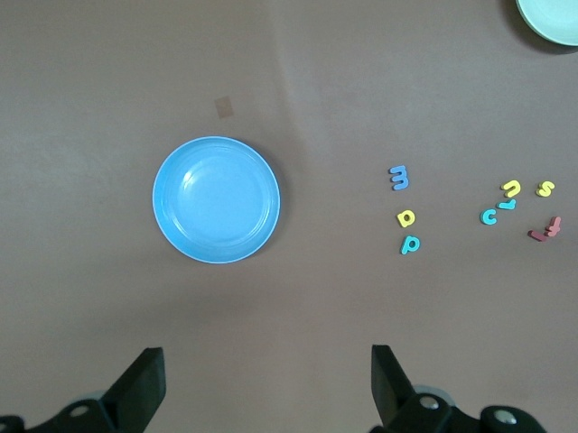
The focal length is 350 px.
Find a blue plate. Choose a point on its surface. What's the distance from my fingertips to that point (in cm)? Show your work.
Where the fingertips would meet: pixel (269, 352), depth ≈ 16.4 cm
Blue plate: pixel (217, 199), depth ≈ 56.2 cm
Forward = object depth - fingertip depth = 56.2 - 16.4 = 39.8 cm
Right of the fingertips ≈ -10.9 cm
Down from the fingertips ≈ -9.5 cm
Distance = √(forward² + right² + down²) = √(39.8² + (-10.9)² + (-9.5)²) = 42.3 cm
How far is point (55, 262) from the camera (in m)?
0.59
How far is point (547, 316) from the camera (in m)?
0.59
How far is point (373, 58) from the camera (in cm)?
53.1
